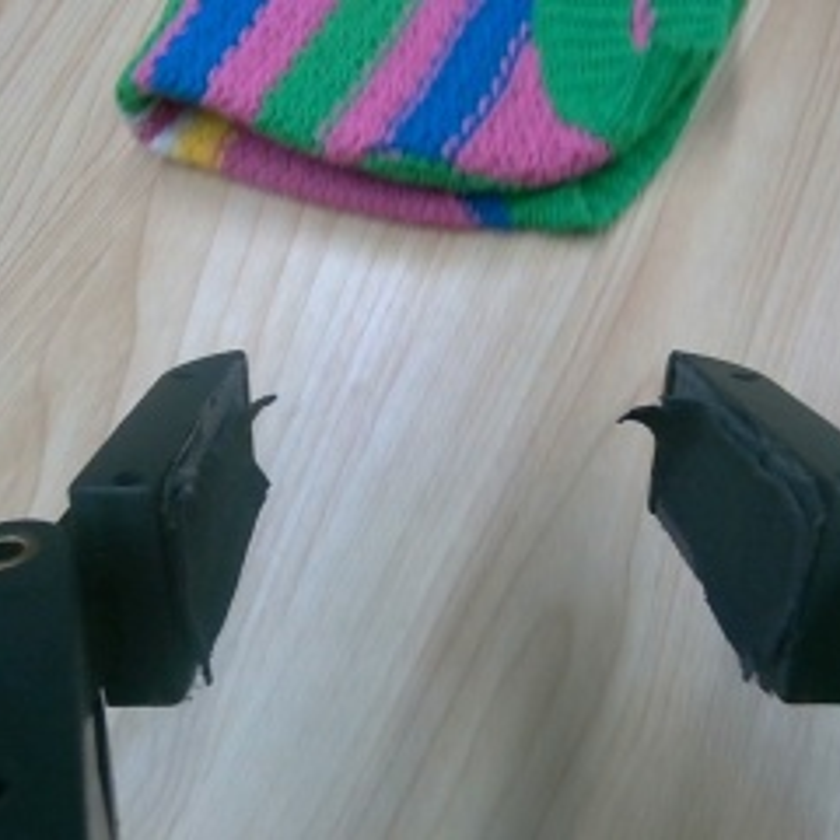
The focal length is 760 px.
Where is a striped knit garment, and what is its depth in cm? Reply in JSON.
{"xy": [432, 113], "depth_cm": 17.5}
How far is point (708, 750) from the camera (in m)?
0.128
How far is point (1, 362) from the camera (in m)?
0.186
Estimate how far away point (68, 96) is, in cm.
21.8
